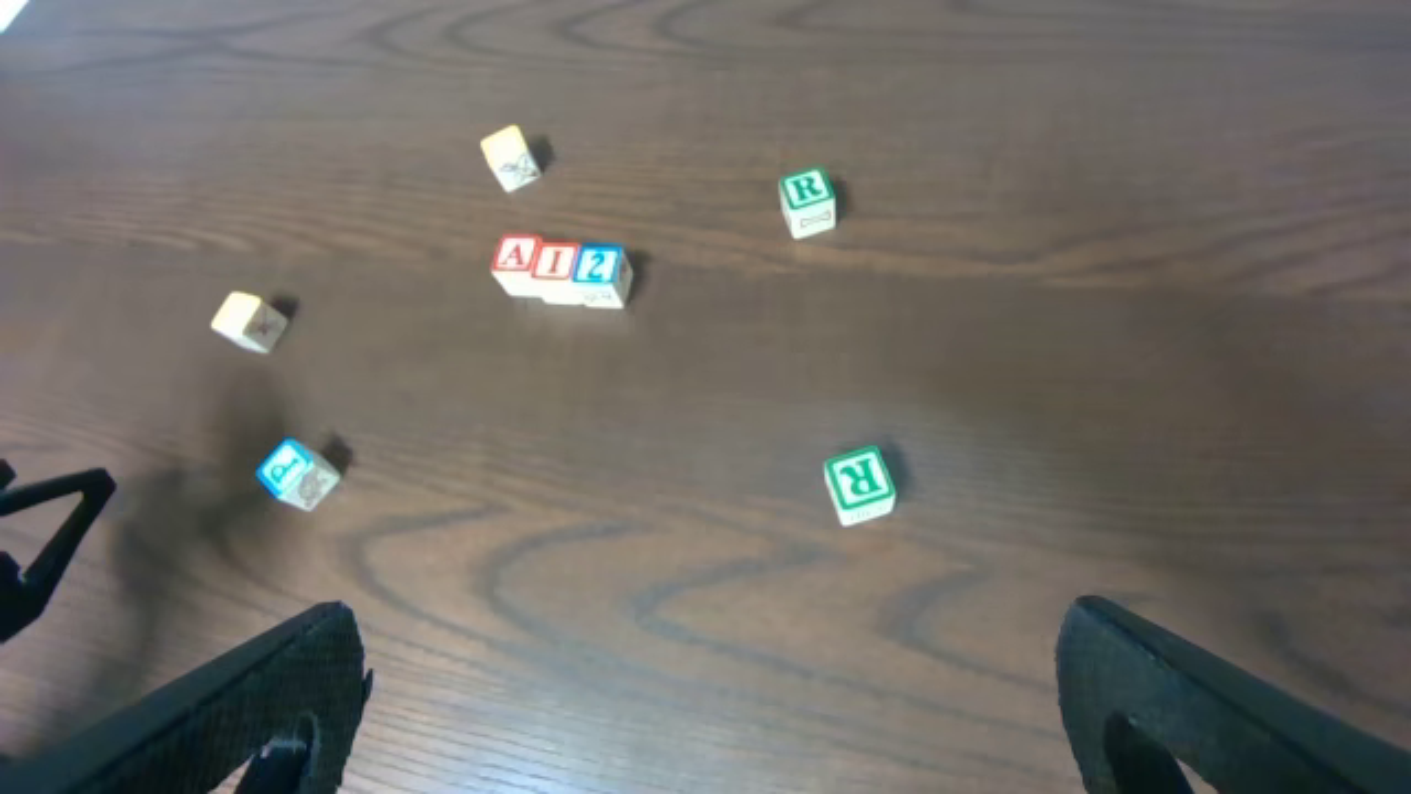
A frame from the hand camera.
* **the block at x=854, y=473 width, estimated:** 0.03m
